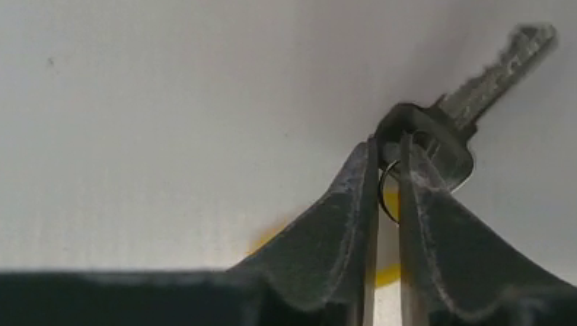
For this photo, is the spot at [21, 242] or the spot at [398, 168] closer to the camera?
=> The spot at [398, 168].
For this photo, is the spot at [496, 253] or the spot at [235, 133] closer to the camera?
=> The spot at [496, 253].
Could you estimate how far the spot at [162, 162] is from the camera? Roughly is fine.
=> About 17 cm.
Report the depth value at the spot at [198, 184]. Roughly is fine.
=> About 17 cm.
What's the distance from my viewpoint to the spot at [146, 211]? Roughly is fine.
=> About 17 cm.
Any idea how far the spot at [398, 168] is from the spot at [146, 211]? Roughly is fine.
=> About 7 cm.
